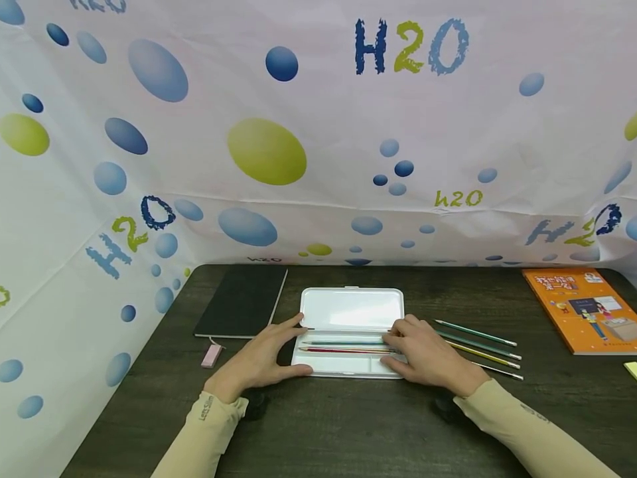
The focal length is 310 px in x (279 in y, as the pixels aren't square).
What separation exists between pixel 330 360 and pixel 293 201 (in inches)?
12.55

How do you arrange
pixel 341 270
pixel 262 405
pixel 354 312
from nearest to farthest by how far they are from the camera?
pixel 262 405 < pixel 354 312 < pixel 341 270

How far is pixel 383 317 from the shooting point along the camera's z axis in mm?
590

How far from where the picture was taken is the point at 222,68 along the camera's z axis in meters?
0.393

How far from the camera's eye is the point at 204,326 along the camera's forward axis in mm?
638

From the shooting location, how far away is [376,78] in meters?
0.382

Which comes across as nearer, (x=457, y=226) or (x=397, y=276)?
(x=457, y=226)

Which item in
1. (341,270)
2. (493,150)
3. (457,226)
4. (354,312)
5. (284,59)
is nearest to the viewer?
(284,59)

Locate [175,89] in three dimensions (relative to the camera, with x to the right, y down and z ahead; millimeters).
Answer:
(-191, -221, 433)

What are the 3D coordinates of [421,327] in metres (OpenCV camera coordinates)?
(0.173, 0.163, 0.510)

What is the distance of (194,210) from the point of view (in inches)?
25.38

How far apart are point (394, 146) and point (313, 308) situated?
366mm

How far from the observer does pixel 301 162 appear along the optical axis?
0.484 m

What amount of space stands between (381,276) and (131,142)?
57.1cm

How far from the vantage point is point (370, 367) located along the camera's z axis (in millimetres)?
540

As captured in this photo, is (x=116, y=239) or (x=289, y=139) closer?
(x=289, y=139)

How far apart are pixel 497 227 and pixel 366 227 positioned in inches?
9.18

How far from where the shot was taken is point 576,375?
485mm

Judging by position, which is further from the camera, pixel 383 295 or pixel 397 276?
pixel 397 276

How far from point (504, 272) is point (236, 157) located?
632 mm

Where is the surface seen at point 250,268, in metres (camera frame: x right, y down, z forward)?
(-0.165, 0.079, 0.777)

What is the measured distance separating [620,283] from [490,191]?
1.380 ft

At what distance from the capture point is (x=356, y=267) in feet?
2.552
